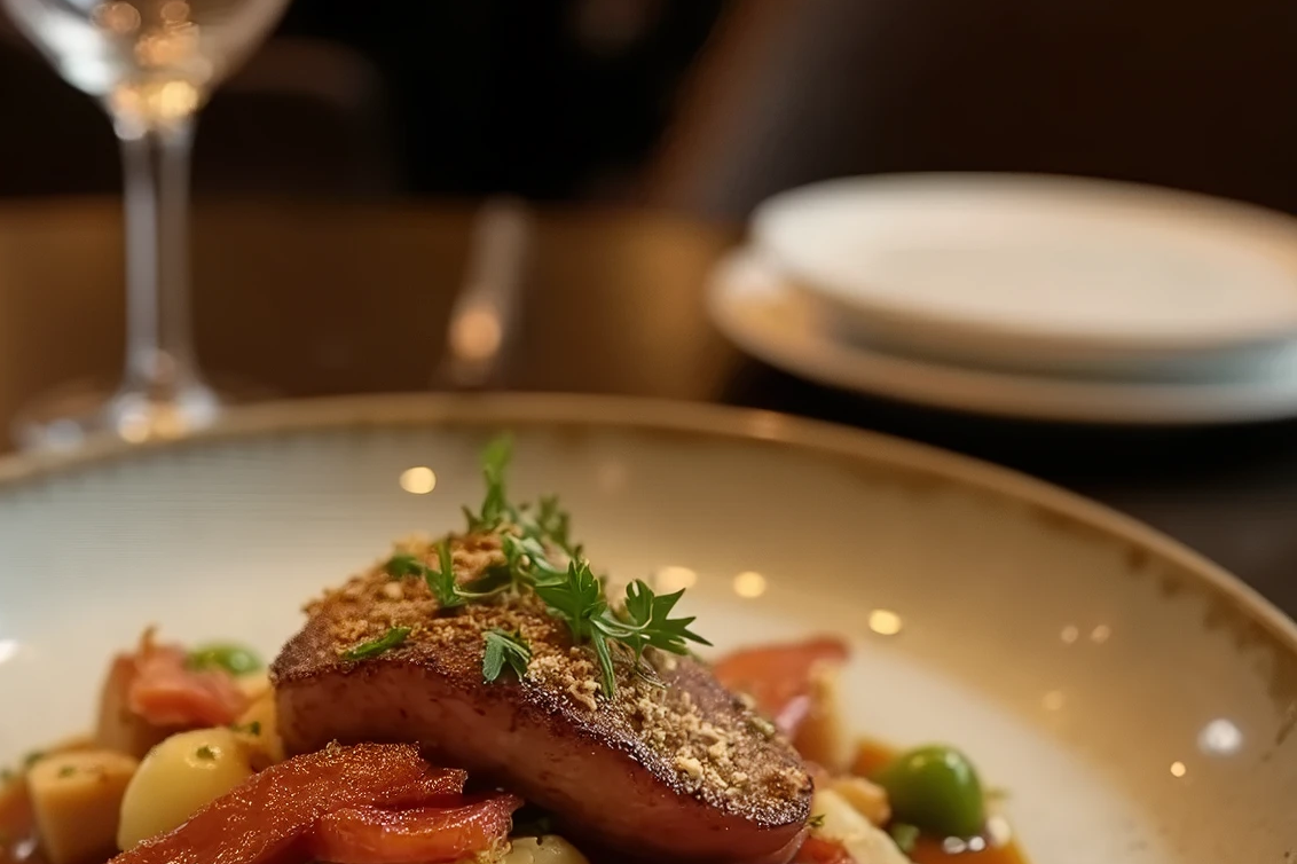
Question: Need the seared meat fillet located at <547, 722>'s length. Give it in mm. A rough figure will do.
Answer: 92 mm

